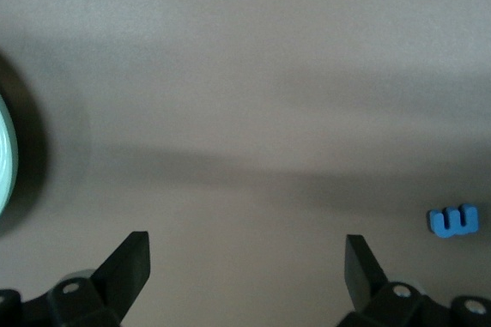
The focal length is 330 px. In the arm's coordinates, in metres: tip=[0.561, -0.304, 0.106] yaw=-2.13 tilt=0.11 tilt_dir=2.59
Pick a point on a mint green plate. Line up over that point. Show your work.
Mint green plate: pixel (3, 138)
Going straight down, the gripper lands at: (256, 171)
Error right in the image ≈ -0.183 m
Error up in the image ≈ 0.038 m
Image right, in the arm's axes = (cos(yaw), sin(yaw)) = (cos(-2.13), sin(-2.13)) = (-0.531, -0.848)
Image up, in the arm's axes = (-sin(yaw), cos(yaw)) = (0.848, -0.531)
Move = error right × image right + error up × image up = -0.183 × (-0.531, -0.848) + 0.038 × (0.848, -0.531) = (0.129, 0.135) m
Target = tip + move = (0.561, -0.304) + (0.129, 0.135) = (0.690, -0.169) m
Length of the move = √(0.129² + 0.135²) = 0.187 m
Lined up before moving (within 0.02 m)? 0.187 ≥ 0.02, so no
